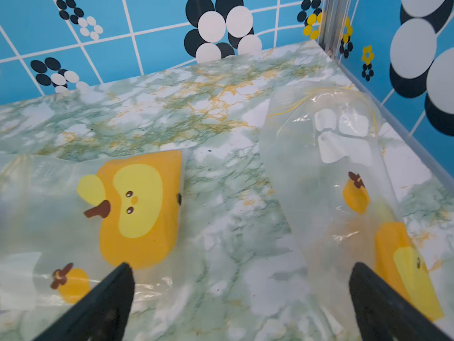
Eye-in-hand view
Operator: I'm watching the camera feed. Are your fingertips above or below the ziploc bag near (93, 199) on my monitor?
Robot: below
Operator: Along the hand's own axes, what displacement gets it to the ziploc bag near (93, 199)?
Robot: 15.5 cm to the left, 6.5 cm down, 12.9 cm forward
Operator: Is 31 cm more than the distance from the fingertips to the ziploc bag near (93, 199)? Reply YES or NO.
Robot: YES
